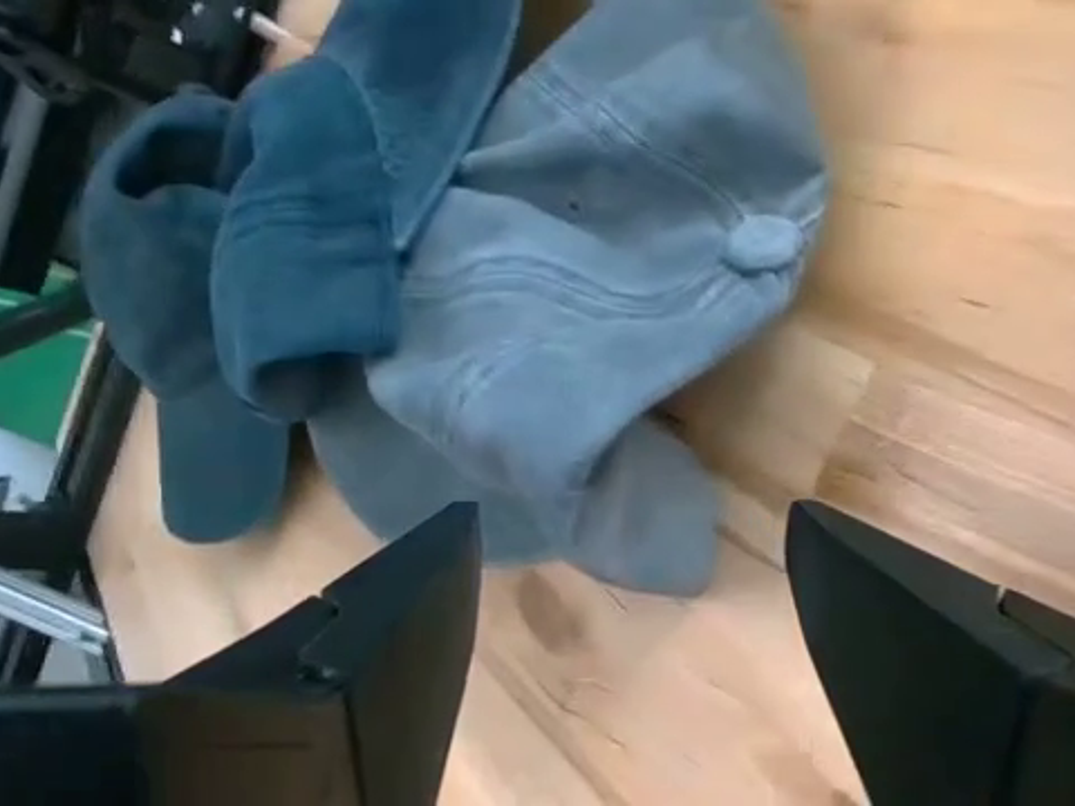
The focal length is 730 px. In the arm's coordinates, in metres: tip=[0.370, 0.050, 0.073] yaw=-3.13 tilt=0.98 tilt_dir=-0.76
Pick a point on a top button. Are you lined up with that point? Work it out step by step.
Top button: pixel (767, 238)
Spot straight below the gripper: (890, 551)
Offset right in the image: about -0.004 m
Offset up in the image: about 0.066 m
Image right, in the arm's axes = (cos(yaw), sin(yaw)) = (cos(-3.13), sin(-3.13)) = (-1.000, -0.012)
Image up, in the arm's axes = (-sin(yaw), cos(yaw)) = (0.012, -1.000)
Move = offset right * image right + offset up * image up = -0.004 * (-1.000, -0.012) + 0.066 * (0.012, -1.000) = (0.005, -0.066) m
Target = tip + move = (0.370, 0.050) + (0.005, -0.066) = (0.375, -0.016) m
Distance to move = sqrt(0.005^2 + (-0.066)^2) = 0.066 m
Lined up (within 0.02 m)? 0.066 >= 0.02, so no
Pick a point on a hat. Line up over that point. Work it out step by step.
Hat: pixel (153, 204)
Spot straight below the gripper: (890, 551)
Offset right in the image: about -0.206 m
Offset up in the image: about 0.127 m
Image right, in the arm's axes = (cos(yaw), sin(yaw)) = (cos(-3.13), sin(-3.13)) = (-1.000, -0.012)
Image up, in the arm's axes = (-sin(yaw), cos(yaw)) = (0.012, -1.000)
Move = offset right * image right + offset up * image up = -0.206 * (-1.000, -0.012) + 0.127 * (0.012, -1.000) = (0.208, -0.125) m
Target = tip + move = (0.370, 0.050) + (0.208, -0.125) = (0.578, -0.075) m
Distance to move = sqrt(0.208^2 + (-0.125)^2) = 0.243 m
Already lined up (within 0.02 m)? 0.243 >= 0.02, so no
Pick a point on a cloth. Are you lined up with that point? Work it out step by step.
Cloth: pixel (605, 265)
Spot straight below the gripper: (890, 551)
Offset right in the image: about -0.046 m
Offset up in the image: about 0.072 m
Image right, in the arm's axes = (cos(yaw), sin(yaw)) = (cos(-3.13), sin(-3.13)) = (-1.000, -0.012)
Image up, in the arm's axes = (-sin(yaw), cos(yaw)) = (0.012, -1.000)
Move = offset right * image right + offset up * image up = -0.046 * (-1.000, -0.012) + 0.072 * (0.012, -1.000) = (0.047, -0.071) m
Target = tip + move = (0.370, 0.050) + (0.047, -0.071) = (0.417, -0.021) m
Distance to move = sqrt(0.047^2 + (-0.071)^2) = 0.085 m
Lined up (within 0.02 m)? 0.085 >= 0.02, so no
